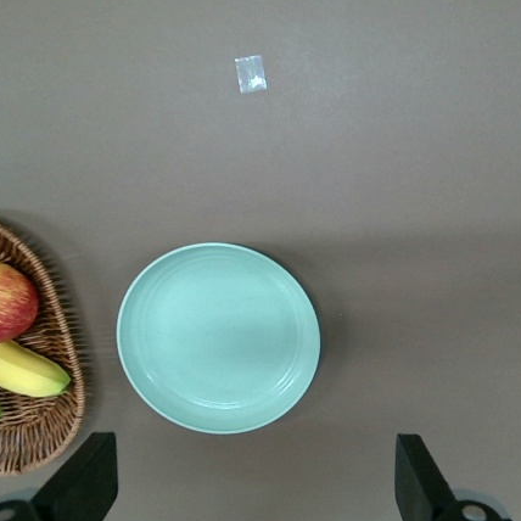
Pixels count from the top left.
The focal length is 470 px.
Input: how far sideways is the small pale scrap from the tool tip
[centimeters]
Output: Left by 2.3 cm.
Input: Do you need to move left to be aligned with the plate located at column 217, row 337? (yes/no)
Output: Yes.
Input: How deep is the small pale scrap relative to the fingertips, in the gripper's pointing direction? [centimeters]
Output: 28.1 cm.
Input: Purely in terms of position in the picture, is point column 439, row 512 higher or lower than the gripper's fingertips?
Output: Lower.
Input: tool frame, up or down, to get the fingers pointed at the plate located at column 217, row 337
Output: Down.
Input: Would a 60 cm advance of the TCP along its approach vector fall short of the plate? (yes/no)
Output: No.
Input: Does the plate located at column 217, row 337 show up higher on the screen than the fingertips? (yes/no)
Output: Yes.
